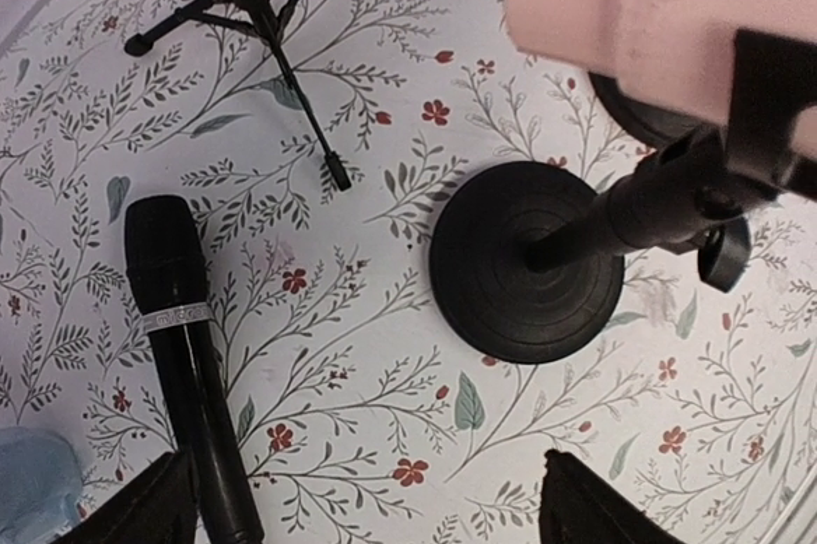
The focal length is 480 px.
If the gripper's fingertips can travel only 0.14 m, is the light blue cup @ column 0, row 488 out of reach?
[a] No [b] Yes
[b]

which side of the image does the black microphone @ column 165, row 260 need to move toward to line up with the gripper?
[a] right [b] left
[a]

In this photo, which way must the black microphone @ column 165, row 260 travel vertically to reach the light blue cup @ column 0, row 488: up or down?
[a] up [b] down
[b]

